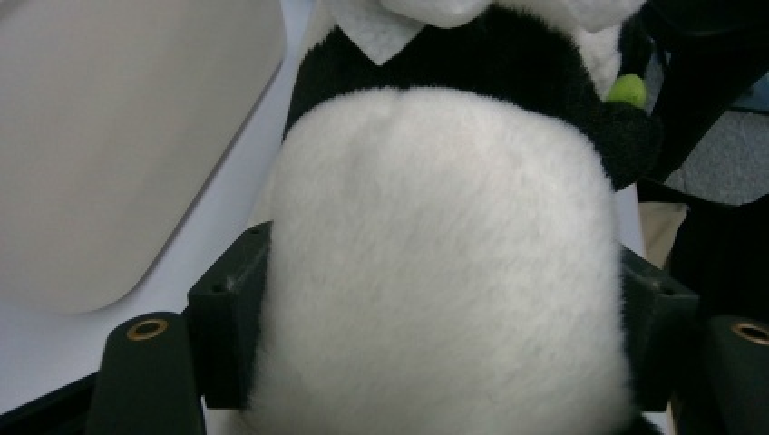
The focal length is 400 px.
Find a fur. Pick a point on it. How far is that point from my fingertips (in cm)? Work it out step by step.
Where the fingertips would meet: at (417, 243), depth ≈ 11.4 cm
Fur: at (443, 252), depth ≈ 7.4 cm
Ahead = object depth - fingertip depth = 7.4 - 11.4 = -4.0 cm
Right of the fingertips ≈ 0.1 cm
Down from the fingertips ≈ -0.1 cm
Total distance = √(ahead² + right² + down²) = √((-4.0)² + 0.1² + (-0.1)²) = 4.0 cm
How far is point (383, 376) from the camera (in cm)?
7.2
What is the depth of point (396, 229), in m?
0.076
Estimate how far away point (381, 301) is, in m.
0.074
